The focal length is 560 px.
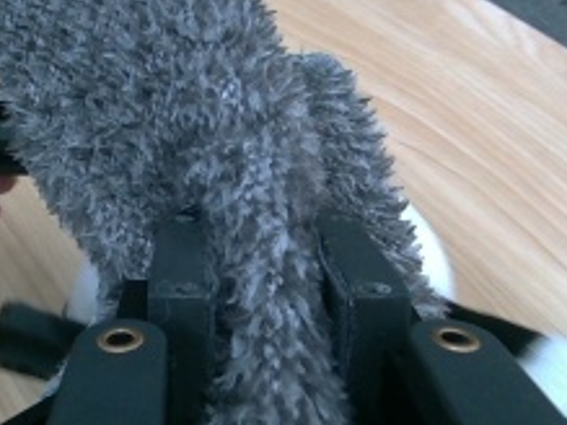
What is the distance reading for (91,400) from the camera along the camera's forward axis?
57 mm

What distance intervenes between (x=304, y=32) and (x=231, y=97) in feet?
1.001

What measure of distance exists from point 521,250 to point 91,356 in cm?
27.7

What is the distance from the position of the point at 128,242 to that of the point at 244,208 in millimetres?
24

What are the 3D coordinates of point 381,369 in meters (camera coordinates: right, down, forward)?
(0.013, 0.021, 0.079)

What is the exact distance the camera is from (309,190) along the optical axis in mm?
97

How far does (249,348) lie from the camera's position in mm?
78

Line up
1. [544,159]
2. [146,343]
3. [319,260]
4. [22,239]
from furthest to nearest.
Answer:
[544,159]
[22,239]
[319,260]
[146,343]

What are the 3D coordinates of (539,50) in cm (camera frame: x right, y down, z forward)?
(16.4, -10.5, 38.8)

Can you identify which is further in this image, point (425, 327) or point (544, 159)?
point (544, 159)

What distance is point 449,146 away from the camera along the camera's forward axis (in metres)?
0.337

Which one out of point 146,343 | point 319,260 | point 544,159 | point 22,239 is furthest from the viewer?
point 544,159

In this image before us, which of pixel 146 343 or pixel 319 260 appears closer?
pixel 146 343

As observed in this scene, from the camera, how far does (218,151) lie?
9.5 cm

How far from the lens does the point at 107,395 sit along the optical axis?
5.8cm

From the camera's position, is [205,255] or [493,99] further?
[493,99]

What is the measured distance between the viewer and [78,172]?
0.103 metres

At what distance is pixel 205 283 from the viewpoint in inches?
3.05

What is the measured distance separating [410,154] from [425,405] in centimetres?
27.7

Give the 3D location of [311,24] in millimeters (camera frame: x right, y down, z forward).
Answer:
(18, -128, 390)

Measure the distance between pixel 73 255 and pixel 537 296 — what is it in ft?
0.755

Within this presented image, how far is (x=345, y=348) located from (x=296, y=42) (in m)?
0.328

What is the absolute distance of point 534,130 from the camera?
348 mm
